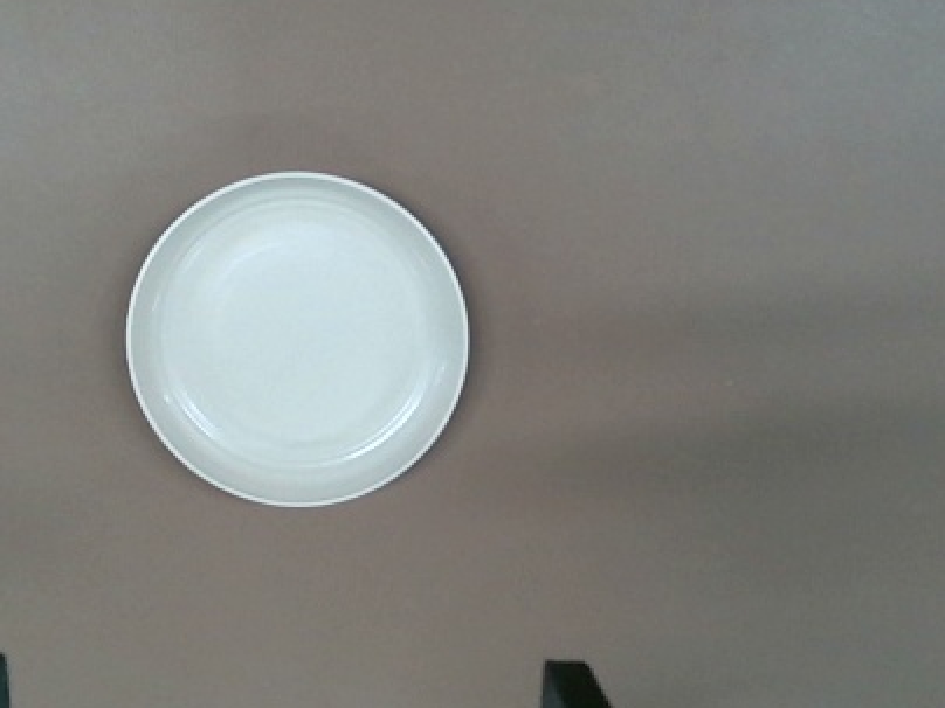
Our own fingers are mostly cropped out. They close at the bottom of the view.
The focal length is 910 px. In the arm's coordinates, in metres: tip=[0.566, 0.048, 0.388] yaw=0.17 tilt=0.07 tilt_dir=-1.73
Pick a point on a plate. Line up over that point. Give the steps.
Plate: at (298, 311)
Going straight down, the gripper lands at: (332, 334)
Offset right in the image ~ -0.020 m
Offset up in the image ~ 0.013 m
Image right, in the arm's axes = (cos(yaw), sin(yaw)) = (cos(0.17), sin(0.17)) = (0.986, 0.169)
Image up, in the arm's axes = (-sin(yaw), cos(yaw)) = (-0.169, 0.986)
Move = offset right * image right + offset up * image up = -0.020 * (0.986, 0.169) + 0.013 * (-0.169, 0.986) = (-0.022, 0.009) m
Goal = tip + move = (0.566, 0.048) + (-0.022, 0.009) = (0.544, 0.057) m
Length of the move = sqrt((-0.022)**2 + 0.009**2) = 0.024 m
Lined up before moving (within 0.02 m)? 0.024 >= 0.02, so no
